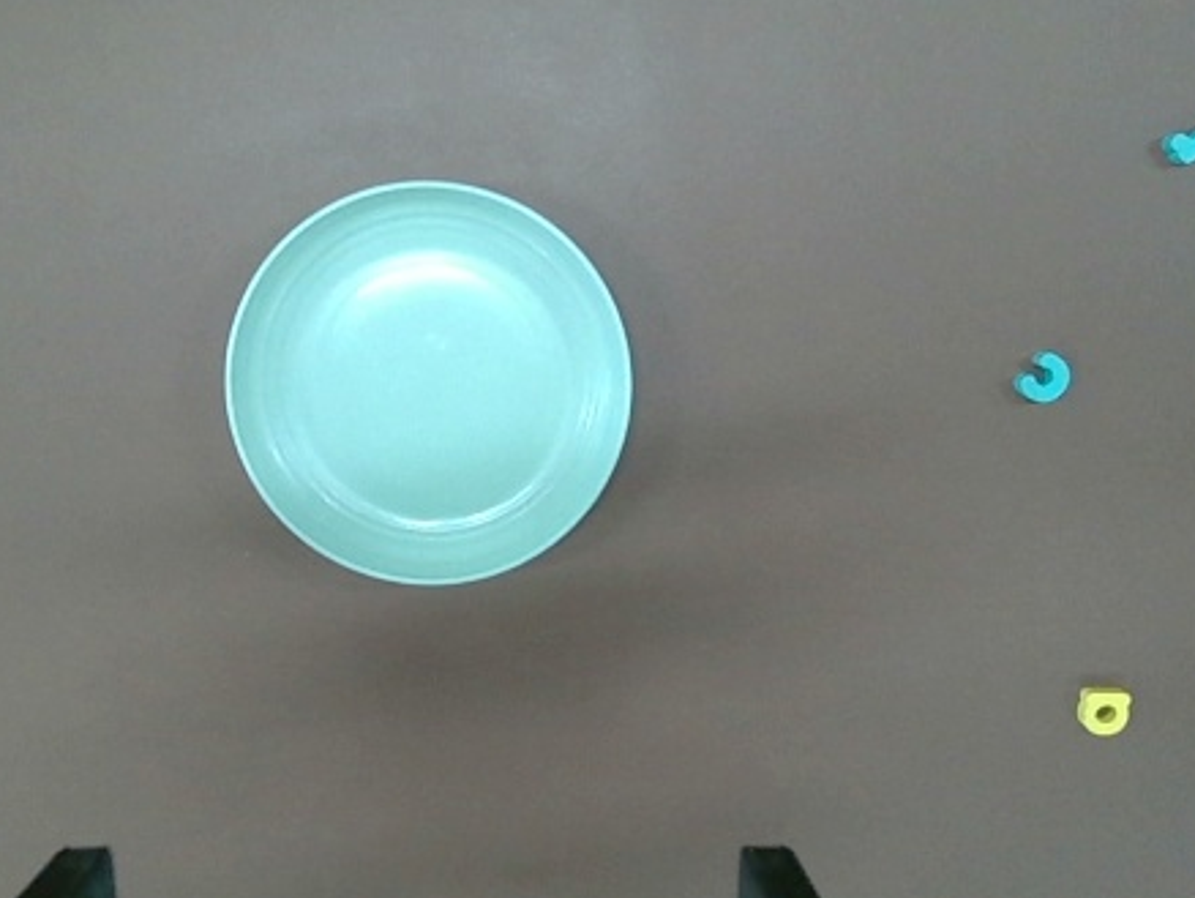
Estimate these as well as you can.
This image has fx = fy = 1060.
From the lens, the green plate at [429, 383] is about 0.53 meters away.
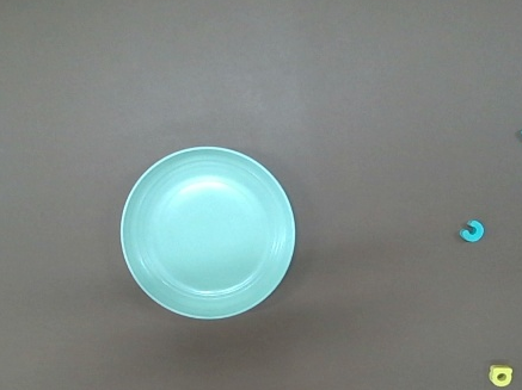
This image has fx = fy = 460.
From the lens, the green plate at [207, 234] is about 0.54 meters away.
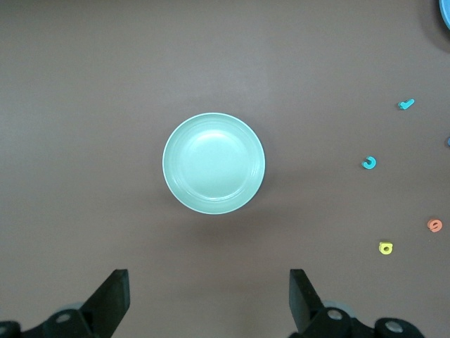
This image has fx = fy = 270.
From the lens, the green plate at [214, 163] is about 0.54 meters away.
